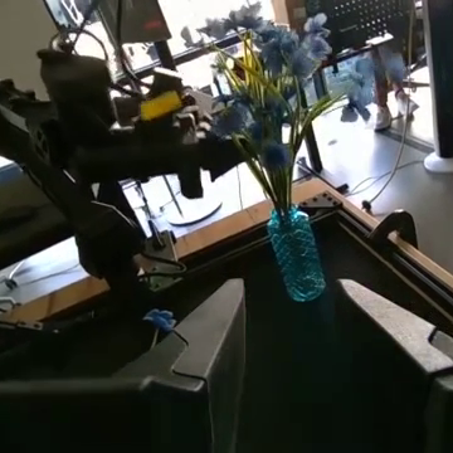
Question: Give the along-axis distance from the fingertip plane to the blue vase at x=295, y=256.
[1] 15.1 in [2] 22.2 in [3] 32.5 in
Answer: [1]

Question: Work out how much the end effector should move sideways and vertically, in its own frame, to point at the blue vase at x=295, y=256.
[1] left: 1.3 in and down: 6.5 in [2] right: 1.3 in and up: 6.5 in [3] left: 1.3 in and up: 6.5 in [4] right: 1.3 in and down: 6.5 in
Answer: [4]

